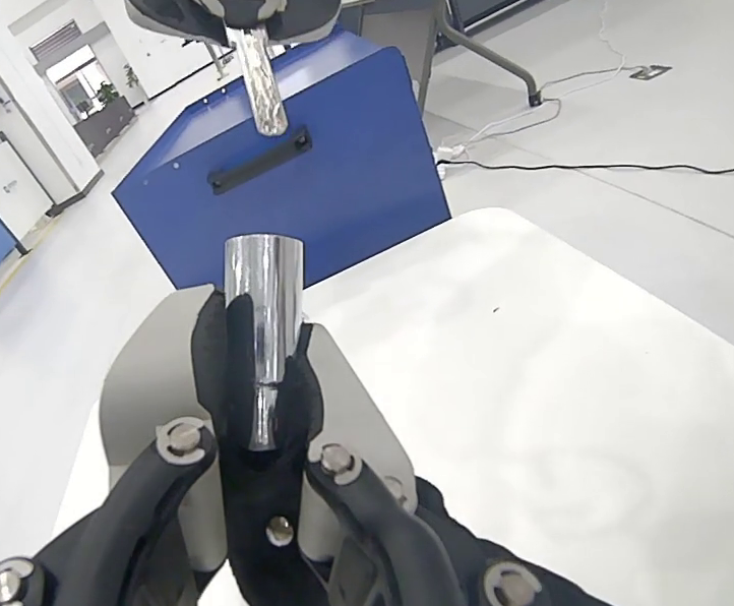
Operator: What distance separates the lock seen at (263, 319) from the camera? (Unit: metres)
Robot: The lock seen at (263, 319) sits about 0.114 metres away.
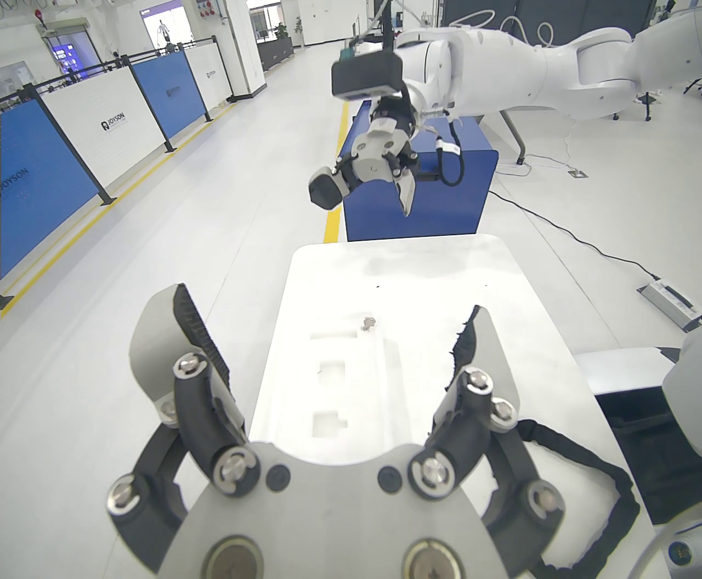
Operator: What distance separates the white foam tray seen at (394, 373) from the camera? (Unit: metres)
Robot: The white foam tray seen at (394, 373) sits about 0.498 metres away.
